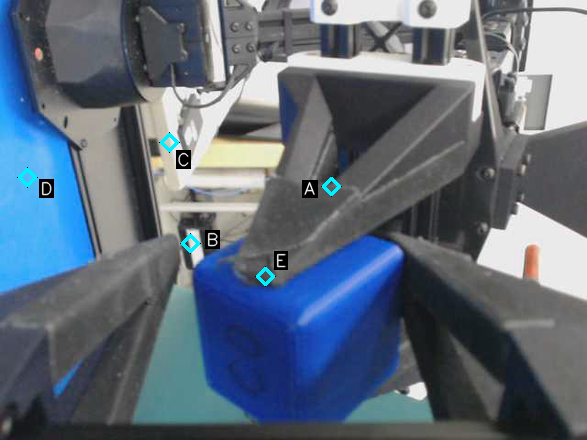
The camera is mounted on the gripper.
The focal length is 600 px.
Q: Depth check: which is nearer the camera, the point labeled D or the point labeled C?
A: the point labeled D
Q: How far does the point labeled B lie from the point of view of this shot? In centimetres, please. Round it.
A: 274 centimeters
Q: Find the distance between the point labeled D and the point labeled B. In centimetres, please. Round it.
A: 221 centimeters
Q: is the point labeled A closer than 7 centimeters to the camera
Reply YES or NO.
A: NO
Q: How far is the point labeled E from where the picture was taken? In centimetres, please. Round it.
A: 15 centimeters
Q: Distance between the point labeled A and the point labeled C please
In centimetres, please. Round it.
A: 90 centimeters
